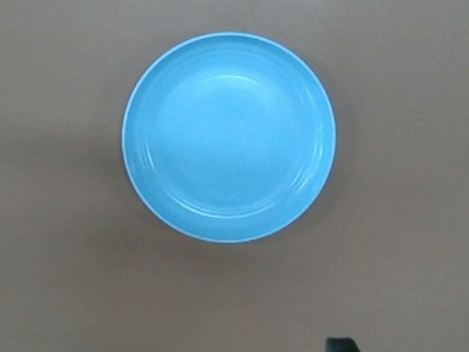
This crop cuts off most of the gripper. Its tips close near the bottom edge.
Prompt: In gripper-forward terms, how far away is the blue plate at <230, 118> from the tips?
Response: 36.9 cm

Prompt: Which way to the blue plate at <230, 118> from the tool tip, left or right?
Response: Right

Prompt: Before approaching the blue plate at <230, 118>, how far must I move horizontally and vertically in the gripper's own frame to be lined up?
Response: Right by 4.0 cm; up by 5.0 cm

